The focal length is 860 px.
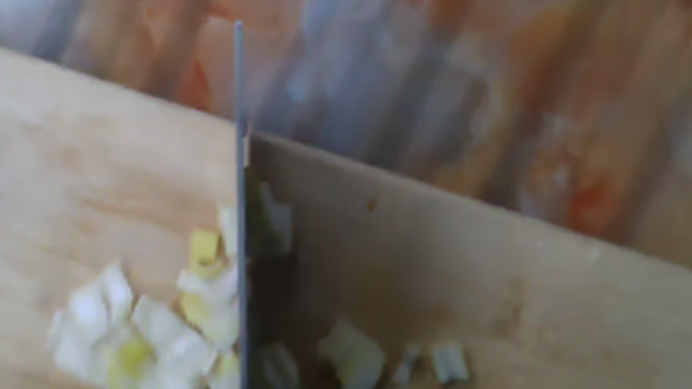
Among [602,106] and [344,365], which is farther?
[602,106]

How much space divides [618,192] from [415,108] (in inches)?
2.81

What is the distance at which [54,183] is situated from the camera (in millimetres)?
273

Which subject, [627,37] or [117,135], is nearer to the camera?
[117,135]

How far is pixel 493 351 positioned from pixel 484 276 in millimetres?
24

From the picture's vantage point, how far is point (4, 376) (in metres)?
0.273

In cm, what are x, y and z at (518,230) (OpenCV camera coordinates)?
(5.4, 1.1, 27.8)

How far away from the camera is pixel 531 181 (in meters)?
0.294

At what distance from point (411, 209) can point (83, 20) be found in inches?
5.05

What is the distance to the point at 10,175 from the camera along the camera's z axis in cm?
27.2

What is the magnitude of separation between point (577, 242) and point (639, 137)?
0.044m

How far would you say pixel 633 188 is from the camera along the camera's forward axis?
295 millimetres

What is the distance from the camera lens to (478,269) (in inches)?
10.92

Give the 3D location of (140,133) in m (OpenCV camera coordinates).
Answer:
(-0.066, -0.020, 0.274)

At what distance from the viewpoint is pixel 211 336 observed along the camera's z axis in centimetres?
27.1

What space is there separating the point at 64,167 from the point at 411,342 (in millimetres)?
124

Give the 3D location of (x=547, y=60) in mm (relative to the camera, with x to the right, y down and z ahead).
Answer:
(66, -44, 294)

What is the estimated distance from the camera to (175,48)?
291mm

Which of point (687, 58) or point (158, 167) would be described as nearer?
point (158, 167)

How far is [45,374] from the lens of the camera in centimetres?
27.3

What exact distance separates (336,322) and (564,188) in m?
0.088
